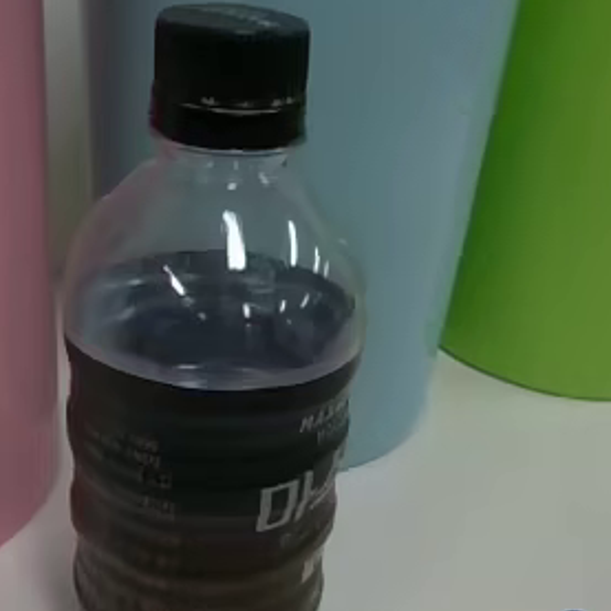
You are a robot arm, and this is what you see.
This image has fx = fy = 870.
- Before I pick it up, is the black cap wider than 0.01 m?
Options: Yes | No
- Yes
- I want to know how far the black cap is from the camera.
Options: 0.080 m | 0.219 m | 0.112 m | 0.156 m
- 0.156 m
